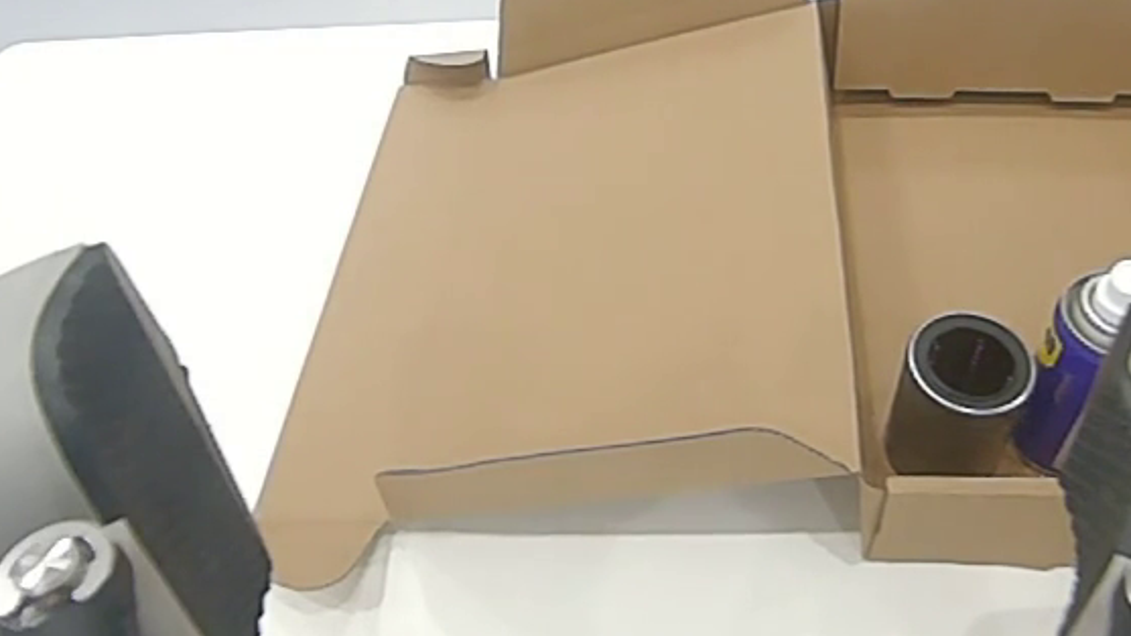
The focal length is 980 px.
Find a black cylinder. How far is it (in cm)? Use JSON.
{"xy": [967, 370], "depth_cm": 40.6}
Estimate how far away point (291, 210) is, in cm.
57.0
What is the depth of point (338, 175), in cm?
58.6
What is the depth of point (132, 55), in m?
0.679
